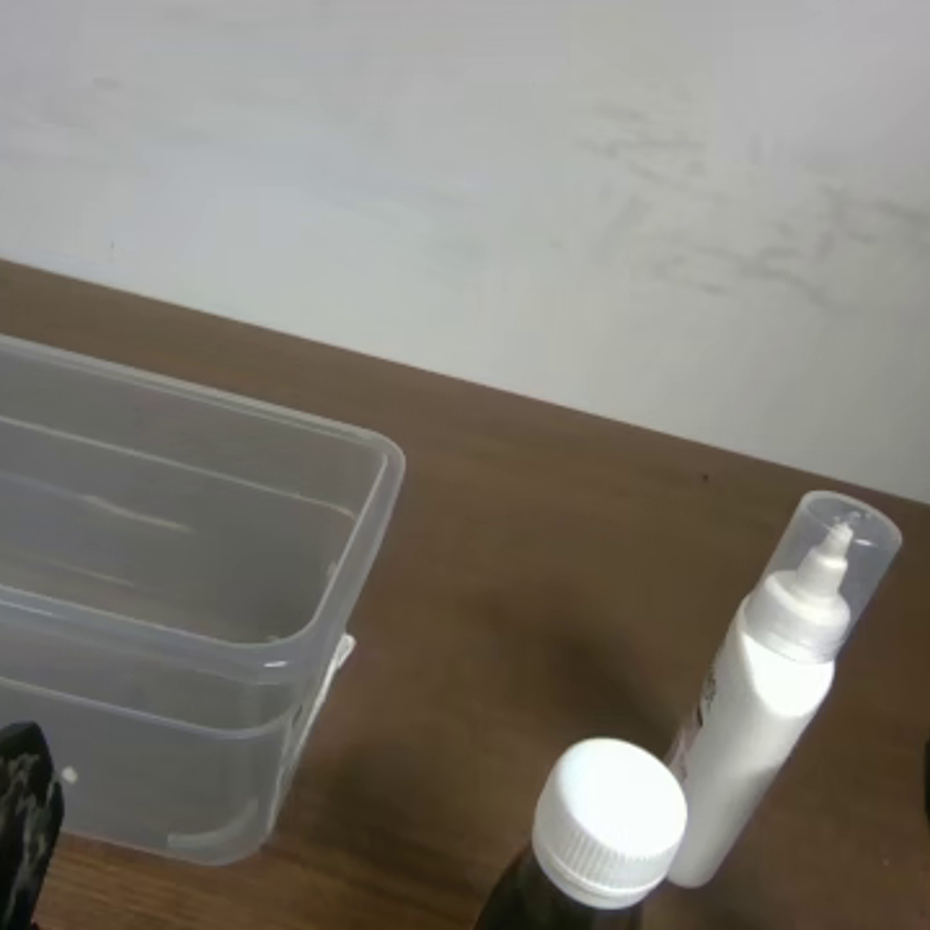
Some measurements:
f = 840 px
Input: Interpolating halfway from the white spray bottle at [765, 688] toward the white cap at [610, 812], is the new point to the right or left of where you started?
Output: left
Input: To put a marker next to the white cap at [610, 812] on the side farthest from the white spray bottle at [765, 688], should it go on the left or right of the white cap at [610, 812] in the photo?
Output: left
